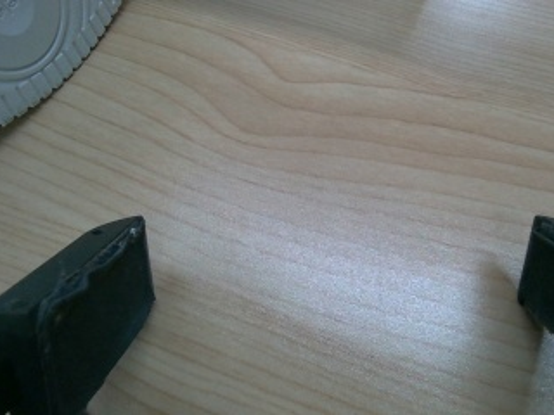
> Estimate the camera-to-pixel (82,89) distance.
13.4 cm
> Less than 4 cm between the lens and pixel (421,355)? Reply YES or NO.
NO
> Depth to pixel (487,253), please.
9.8 cm
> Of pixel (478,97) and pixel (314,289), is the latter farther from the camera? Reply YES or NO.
NO
